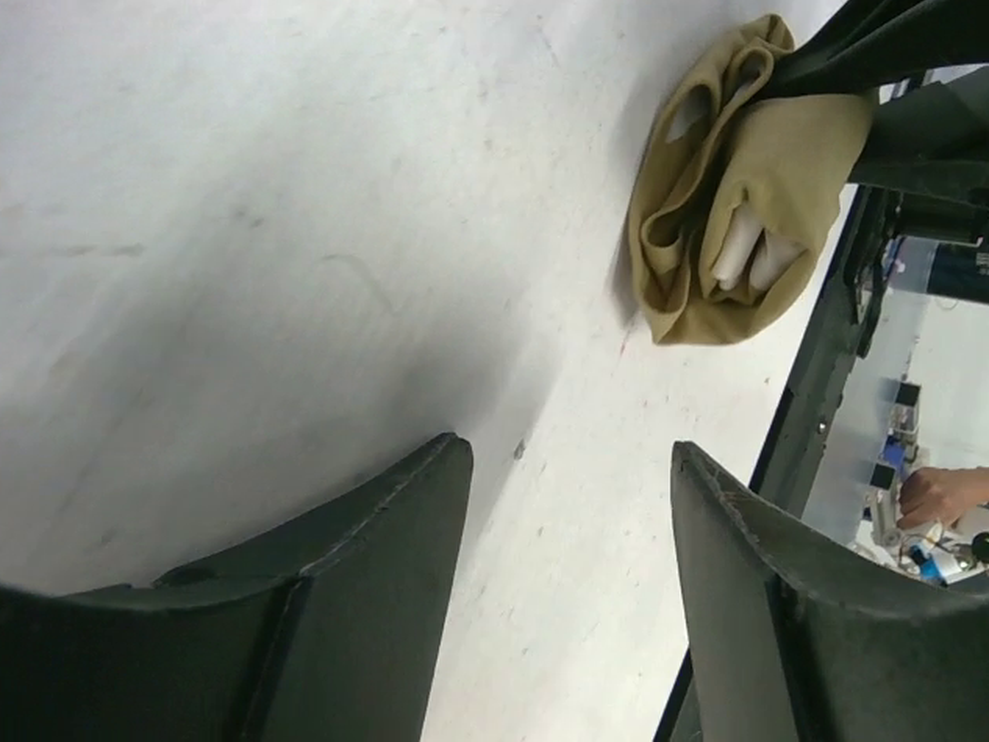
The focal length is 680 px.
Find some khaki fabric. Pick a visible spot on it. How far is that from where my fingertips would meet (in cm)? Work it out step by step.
Where the fingertips would meet: pixel (561, 453), depth: about 14.9 cm
Khaki fabric: pixel (766, 155), depth: about 17.8 cm
Forward = object depth - fingertip depth = 17.8 - 14.9 = 2.9 cm
Right of the fingertips: about 5.3 cm
Down from the fingertips: about -7.5 cm
Distance = sqrt(forward^2 + right^2 + down^2) = sqrt(2.9^2 + 5.3^2 + (-7.5)^2) = 9.6 cm
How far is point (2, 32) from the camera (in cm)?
7.2
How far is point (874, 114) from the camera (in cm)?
22.4
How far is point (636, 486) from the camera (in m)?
0.245
